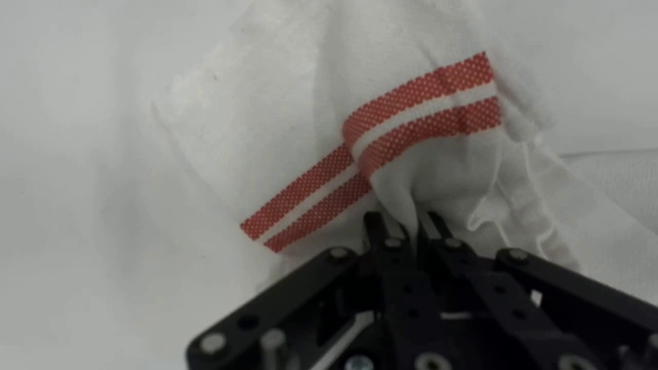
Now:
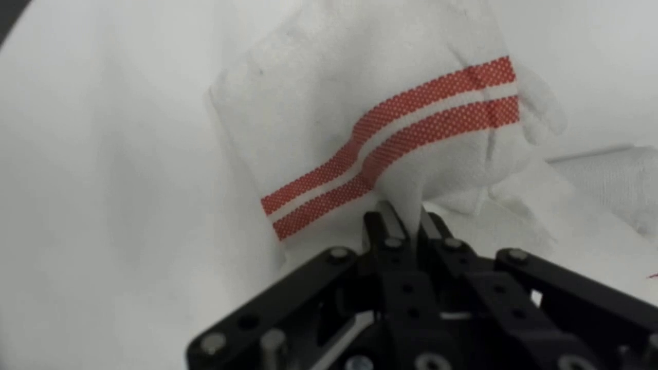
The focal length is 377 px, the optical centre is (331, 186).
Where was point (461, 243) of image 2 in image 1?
on the gripper
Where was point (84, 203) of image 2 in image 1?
out of view
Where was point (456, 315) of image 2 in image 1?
on the gripper
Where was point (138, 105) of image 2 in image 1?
out of view
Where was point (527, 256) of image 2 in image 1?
on the gripper
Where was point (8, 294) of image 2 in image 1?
out of view
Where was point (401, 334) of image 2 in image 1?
on the gripper
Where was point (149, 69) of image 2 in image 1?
out of view
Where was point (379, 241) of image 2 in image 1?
on the gripper
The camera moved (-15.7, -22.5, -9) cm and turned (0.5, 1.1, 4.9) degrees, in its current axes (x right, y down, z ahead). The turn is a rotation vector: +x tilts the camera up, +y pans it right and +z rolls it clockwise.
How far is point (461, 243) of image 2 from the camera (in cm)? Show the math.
Same point in image 1: it moves with the camera, so can't triangulate
Depth by eye: about 13.0 cm
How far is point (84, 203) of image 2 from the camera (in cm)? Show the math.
Same point in image 1: out of view, so can't triangulate
Depth by eye: about 24.4 cm
